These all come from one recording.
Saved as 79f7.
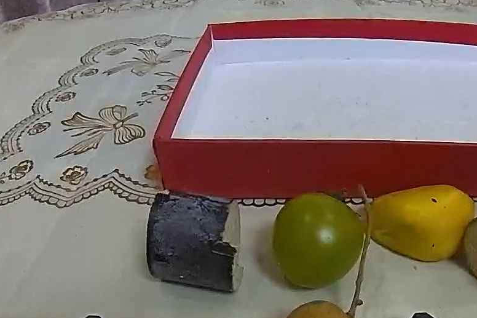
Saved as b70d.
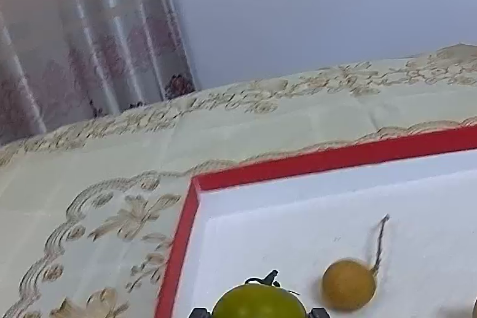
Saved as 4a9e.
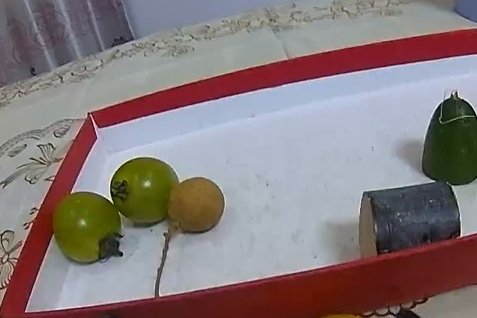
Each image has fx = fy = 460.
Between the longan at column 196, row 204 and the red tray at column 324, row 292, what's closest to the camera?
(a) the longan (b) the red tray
b
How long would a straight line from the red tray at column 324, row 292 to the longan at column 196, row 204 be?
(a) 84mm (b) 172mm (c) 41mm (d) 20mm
a
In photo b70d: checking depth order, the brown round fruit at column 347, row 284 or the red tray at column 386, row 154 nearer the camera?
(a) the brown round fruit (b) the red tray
a
